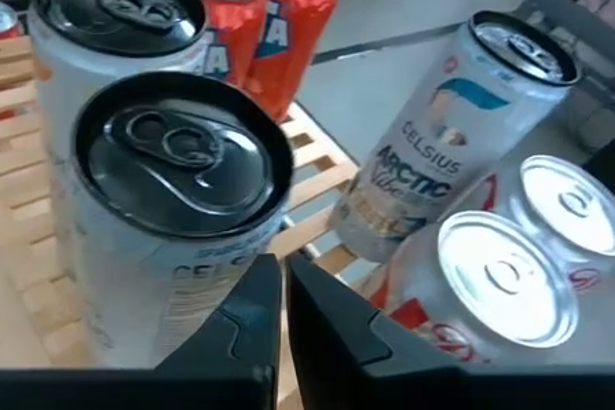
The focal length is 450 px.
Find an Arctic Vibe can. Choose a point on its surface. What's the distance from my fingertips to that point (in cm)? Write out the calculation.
Where the fingertips would meet: pixel (291, 277), depth ≈ 10.9 cm
Arctic Vibe can: pixel (497, 81), depth ≈ 19.0 cm
Ahead = object depth − fingertip depth = 19.0 − 10.9 = 8.1 cm
Right of the fingertips ≈ 9.7 cm
Down from the fingertips ≈ -7.0 cm
Straight-line distance = √(ahead² + right² + down²) = √(8.1² + 9.7² + (-7.0)²) = 14.4 cm
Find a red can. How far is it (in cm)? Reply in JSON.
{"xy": [284, 40], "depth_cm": 28.3}
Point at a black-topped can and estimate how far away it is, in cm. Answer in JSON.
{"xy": [116, 13], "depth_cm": 13.7}
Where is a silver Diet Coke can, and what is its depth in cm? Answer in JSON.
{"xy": [469, 286], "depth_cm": 15.0}
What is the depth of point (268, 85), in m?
0.313
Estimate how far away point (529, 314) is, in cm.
15.0
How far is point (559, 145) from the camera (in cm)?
232.3
